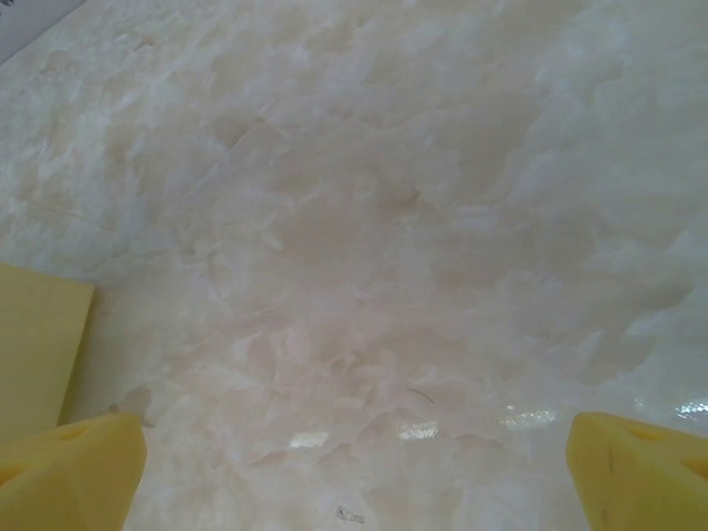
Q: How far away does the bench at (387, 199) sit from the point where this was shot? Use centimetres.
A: 23.4 cm
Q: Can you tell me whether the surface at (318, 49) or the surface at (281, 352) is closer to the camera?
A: The surface at (281, 352)
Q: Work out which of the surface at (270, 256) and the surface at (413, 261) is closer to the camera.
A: The surface at (413, 261)
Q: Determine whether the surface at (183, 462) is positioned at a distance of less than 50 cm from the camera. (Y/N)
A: Y
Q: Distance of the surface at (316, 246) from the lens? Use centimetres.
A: 24.6 cm
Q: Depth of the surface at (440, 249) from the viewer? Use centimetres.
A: 21.4 cm
